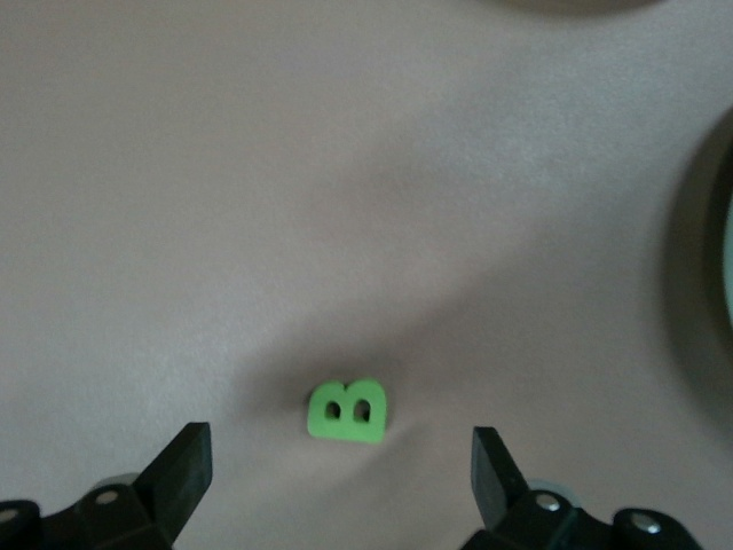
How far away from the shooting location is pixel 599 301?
0.609 feet

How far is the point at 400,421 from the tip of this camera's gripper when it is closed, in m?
0.033

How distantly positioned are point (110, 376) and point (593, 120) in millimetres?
230

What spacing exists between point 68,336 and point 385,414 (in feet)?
0.454

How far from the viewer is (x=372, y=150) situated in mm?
184

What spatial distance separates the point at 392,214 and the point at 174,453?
117mm

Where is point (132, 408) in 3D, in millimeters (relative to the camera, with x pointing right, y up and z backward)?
(-102, -55, -188)

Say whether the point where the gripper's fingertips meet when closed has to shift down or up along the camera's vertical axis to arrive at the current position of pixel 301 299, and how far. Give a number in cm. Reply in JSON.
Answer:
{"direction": "up", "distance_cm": 5.4}

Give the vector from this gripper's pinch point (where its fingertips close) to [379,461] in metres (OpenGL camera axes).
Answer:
(0.014, -0.015, -0.024)

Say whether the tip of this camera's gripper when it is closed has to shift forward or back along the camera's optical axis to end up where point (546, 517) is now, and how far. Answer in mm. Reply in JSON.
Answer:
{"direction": "back", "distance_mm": 65}

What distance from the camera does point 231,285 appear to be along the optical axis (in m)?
0.186

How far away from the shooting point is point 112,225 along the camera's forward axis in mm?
186

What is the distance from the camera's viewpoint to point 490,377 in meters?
0.187

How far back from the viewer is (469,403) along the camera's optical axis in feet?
0.615

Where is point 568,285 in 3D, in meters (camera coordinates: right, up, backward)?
(0.083, -0.002, -0.186)

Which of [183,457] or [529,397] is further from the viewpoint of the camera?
[529,397]

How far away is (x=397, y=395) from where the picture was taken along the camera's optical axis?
0.616ft

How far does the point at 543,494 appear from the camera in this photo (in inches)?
4.19

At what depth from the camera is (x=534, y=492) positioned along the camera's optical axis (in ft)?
0.359

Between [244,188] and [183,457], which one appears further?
[244,188]

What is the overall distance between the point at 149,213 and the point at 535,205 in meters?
0.162

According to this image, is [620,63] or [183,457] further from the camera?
[620,63]

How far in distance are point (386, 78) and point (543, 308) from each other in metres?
0.116

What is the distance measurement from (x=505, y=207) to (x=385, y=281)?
5.9 centimetres

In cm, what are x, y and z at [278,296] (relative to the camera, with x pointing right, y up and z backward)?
(-3.8, -0.7, -18.6)
